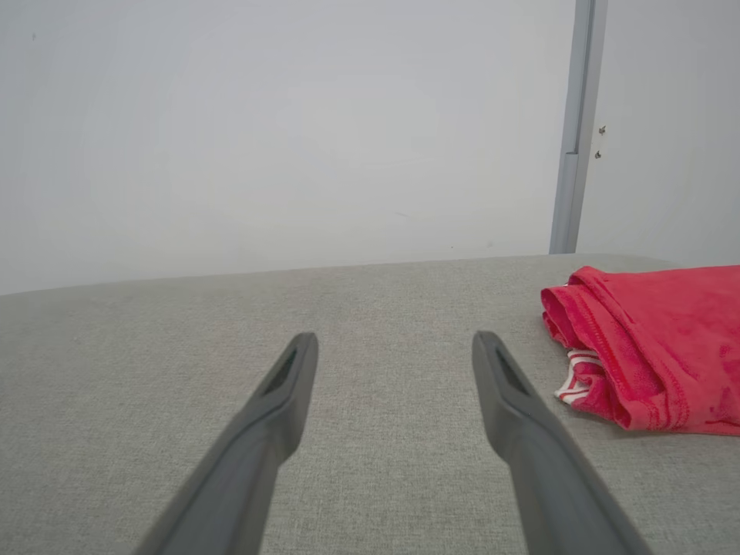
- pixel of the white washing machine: Not found
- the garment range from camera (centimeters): 23
